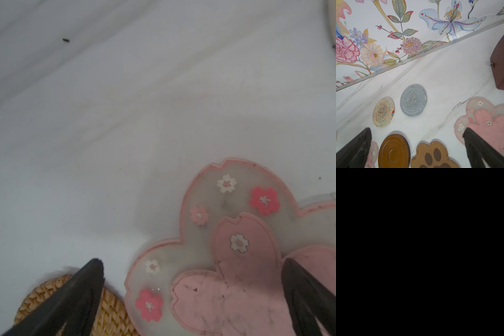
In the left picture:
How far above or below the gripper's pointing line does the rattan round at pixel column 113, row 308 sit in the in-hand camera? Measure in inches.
Down 1.9 inches
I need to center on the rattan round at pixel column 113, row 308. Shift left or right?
Left
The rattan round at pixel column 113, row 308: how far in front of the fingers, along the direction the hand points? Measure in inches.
About 0.4 inches
